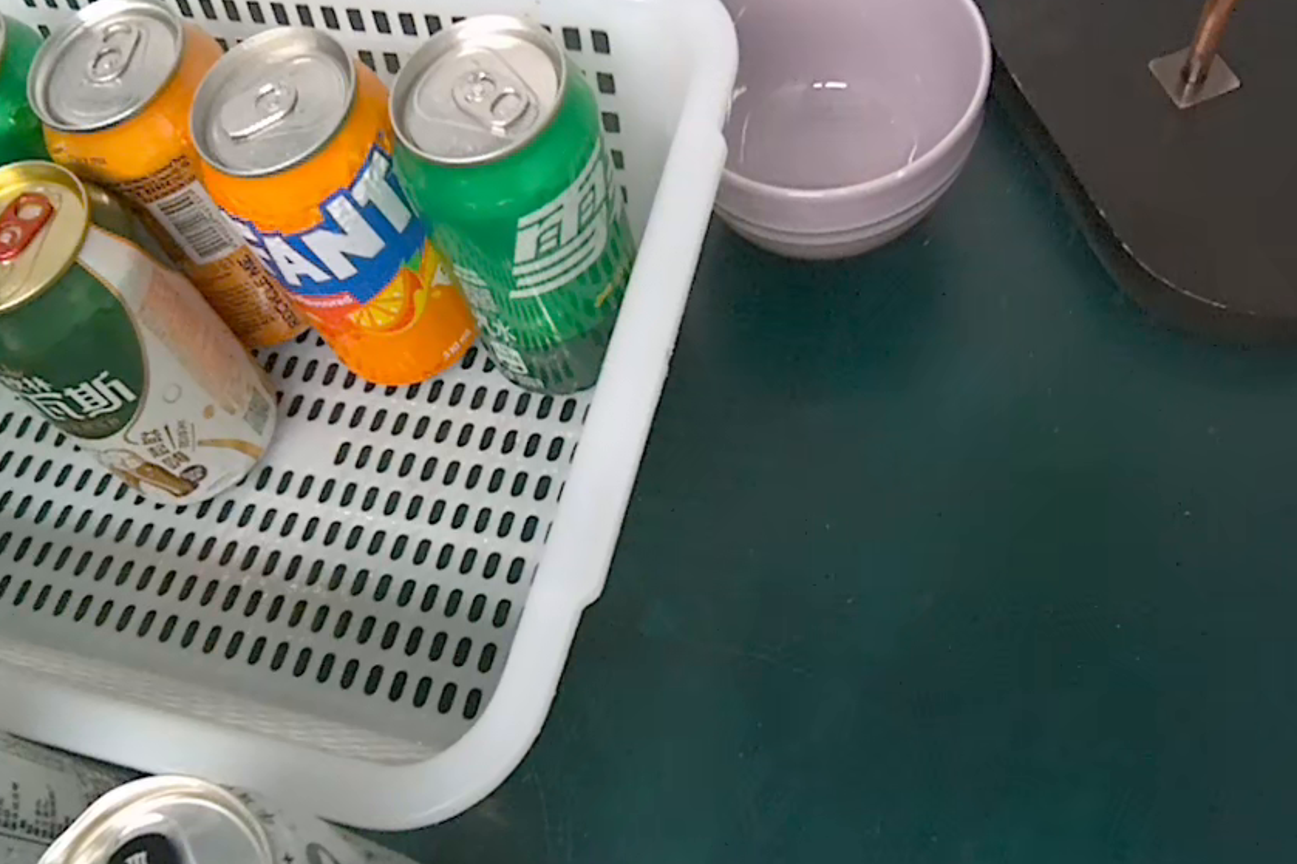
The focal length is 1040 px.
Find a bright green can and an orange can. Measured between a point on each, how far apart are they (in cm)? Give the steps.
Bright green can: at (506, 170), depth ≈ 30.6 cm
Orange can: at (289, 105), depth ≈ 32.2 cm
Offset across the image ≈ 7.4 cm
Depth offset = 32.2 - 30.6 = 1.6 cm
Straight-line distance = √(offset across the image² + depth offset²) = √(7.4² + 1.6²) = 7.6 cm
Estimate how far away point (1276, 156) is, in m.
0.387
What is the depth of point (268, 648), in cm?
38.1
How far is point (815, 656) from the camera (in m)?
0.356
